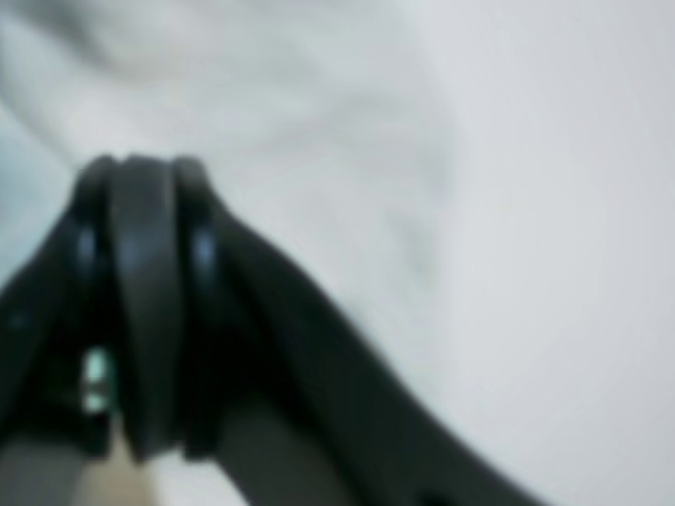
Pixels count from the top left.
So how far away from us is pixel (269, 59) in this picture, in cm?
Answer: 19
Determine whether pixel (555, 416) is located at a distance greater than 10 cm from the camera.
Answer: yes
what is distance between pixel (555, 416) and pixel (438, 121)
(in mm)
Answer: 97
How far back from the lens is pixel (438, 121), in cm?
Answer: 21
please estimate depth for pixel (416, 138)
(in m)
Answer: 0.21
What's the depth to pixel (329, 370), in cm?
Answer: 8
